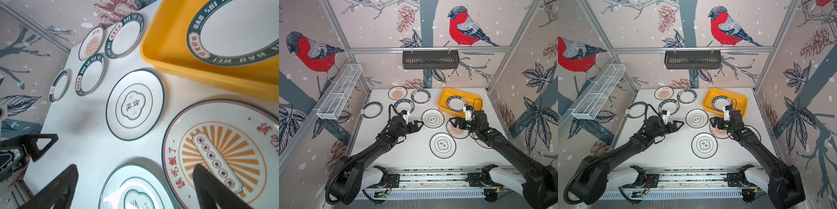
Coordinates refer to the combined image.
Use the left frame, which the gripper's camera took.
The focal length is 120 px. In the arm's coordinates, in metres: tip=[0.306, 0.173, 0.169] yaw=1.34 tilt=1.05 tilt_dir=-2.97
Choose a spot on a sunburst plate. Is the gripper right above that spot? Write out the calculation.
Sunburst plate: at (222, 157)
Spot straight below the gripper: (182, 165)
Offset right in the picture ≈ 0.061 m
Offset up in the picture ≈ 0.011 m
Picture right, in the arm's axes = (cos(yaw), sin(yaw)) = (cos(1.34), sin(1.34)) = (0.229, 0.973)
Picture up, in the arm's axes = (-sin(yaw), cos(yaw)) = (-0.973, 0.229)
Move = offset right · picture right + offset up · picture up = 0.061 · (0.229, 0.973) + 0.011 · (-0.973, 0.229) = (0.003, 0.062) m
Goal = tip + move = (0.306, 0.173) + (0.003, 0.062) = (0.309, 0.235) m
Length of the move = √(0.003² + 0.062²) = 0.062 m
Lined up (within 0.02 m)? 0.062 ≥ 0.02, so no
